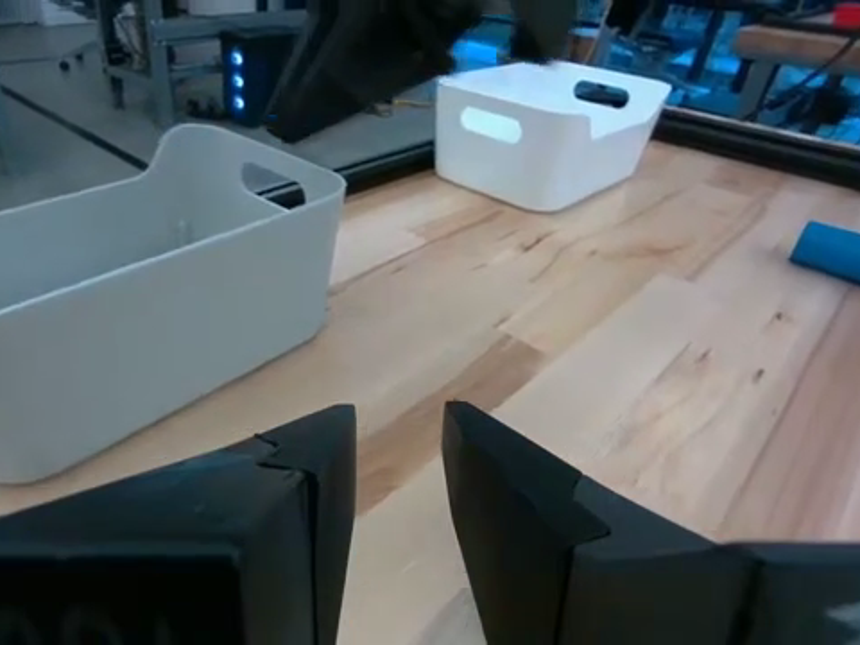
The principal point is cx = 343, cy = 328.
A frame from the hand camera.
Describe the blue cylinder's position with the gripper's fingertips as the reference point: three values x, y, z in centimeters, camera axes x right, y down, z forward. 33.5, -6.8, 28.1
